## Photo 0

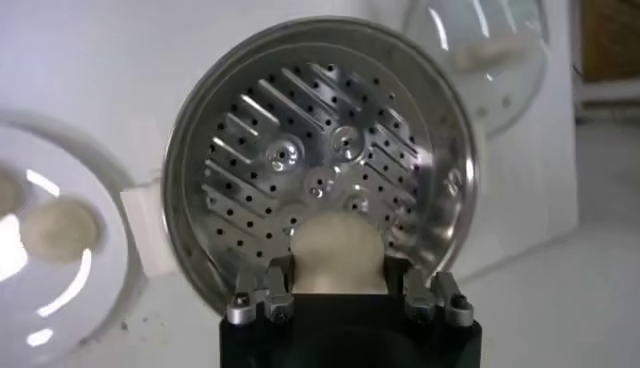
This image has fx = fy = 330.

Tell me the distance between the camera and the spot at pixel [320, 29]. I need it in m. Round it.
0.28 m
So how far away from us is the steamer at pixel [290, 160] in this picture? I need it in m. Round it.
0.35 m
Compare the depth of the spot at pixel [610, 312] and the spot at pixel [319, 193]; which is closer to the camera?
the spot at pixel [319, 193]
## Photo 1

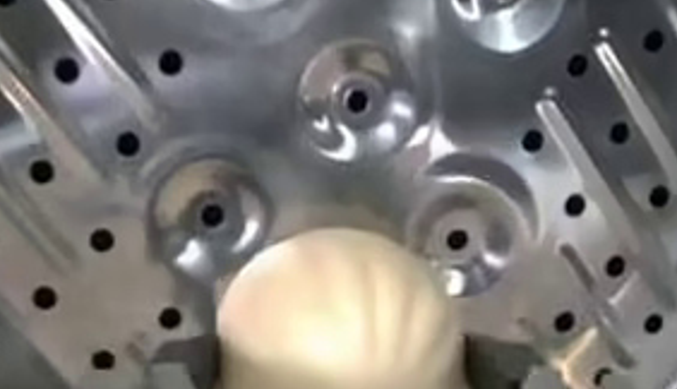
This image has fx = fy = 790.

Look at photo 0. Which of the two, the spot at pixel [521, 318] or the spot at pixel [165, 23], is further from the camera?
the spot at pixel [521, 318]
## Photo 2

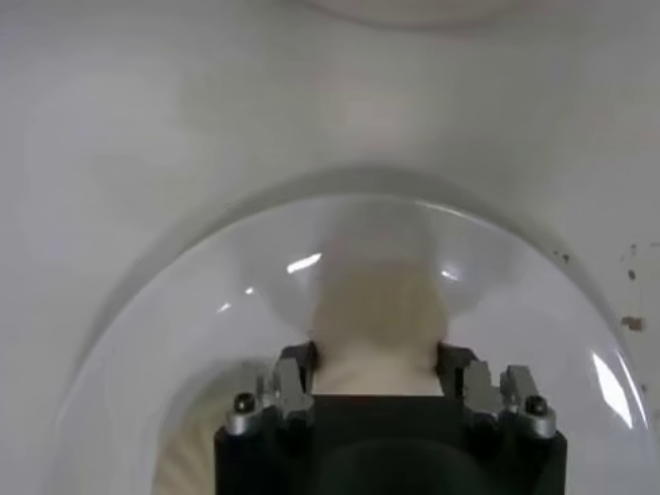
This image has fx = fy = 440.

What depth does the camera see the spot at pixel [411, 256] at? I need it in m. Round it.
0.24 m
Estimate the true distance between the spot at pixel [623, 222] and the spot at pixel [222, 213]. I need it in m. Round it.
0.24 m
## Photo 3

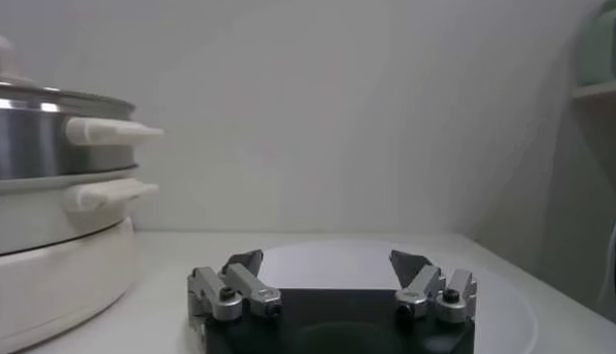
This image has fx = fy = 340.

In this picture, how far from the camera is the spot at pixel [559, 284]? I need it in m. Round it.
0.75 m
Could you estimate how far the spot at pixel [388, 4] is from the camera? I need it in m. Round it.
0.64 m
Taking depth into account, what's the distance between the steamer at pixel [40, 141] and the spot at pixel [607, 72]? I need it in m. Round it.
0.92 m
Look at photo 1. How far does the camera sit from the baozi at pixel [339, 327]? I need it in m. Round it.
0.22 m
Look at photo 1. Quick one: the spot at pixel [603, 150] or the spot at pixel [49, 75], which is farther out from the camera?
the spot at pixel [603, 150]
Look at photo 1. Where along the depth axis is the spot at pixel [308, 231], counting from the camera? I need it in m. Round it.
0.22 m
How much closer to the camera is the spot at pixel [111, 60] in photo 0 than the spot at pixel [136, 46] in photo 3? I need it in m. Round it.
0.22 m
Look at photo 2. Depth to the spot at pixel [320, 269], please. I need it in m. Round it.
0.24 m
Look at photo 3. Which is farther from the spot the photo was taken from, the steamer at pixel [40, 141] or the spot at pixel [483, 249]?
the spot at pixel [483, 249]
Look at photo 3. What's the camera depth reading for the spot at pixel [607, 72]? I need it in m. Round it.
0.66 m
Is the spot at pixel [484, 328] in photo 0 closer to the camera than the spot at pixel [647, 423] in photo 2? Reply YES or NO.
NO
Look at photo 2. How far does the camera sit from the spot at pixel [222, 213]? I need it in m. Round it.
0.25 m
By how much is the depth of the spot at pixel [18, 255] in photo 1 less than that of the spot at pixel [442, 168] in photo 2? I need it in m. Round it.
0.05 m
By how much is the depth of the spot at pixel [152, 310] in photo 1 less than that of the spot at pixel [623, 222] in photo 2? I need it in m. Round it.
0.04 m
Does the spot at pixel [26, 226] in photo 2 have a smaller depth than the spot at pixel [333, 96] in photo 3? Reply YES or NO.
YES
